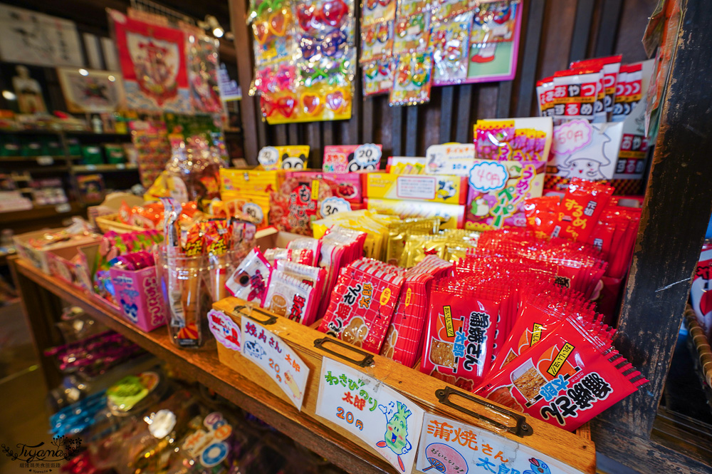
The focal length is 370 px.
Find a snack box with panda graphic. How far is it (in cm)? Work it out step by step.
Position in the image: (417, 187)
Edge pixels: (366, 184), (466, 190)
Size in the image = sqrt((466 - 366)^2 + (190 - 184)^2) = 100 px
Real size: about 15.7 cm
Depth = focal length * real size / size in the image = 370 * 15.7 / 100 = 58.1 cm
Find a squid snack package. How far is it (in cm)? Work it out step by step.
Position in the image: (564, 378)
Edge pixels: (474, 390), (639, 372)
Size in the image = sqrt((639 - 474)^2 + (390 - 372)^2) = 166 px
Real size: about 12.6 cm
Depth = focal length * real size / size in the image = 370 * 12.6 / 166 = 28.1 cm
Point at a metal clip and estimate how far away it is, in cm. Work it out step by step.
Position in the image: (515, 416)
Edge pixels: (435, 390), (533, 431)
Size in the image = sqrt((533 - 435)^2 + (431 - 390)^2) = 106 px
Real size: about 7.6 cm
Depth = focal length * real size / size in the image = 370 * 7.6 / 106 = 26.5 cm
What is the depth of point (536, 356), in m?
0.29
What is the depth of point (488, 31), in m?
0.57
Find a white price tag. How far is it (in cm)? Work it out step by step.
Position in the image: (275, 360)
Edge pixels: (242, 318), (303, 400)
Size in the image = sqrt((303 - 242)^2 + (400 - 318)^2) = 102 px
Real size: about 10.3 cm
Depth = focal length * real size / size in the image = 370 * 10.3 / 102 = 37.4 cm
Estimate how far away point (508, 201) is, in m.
0.53
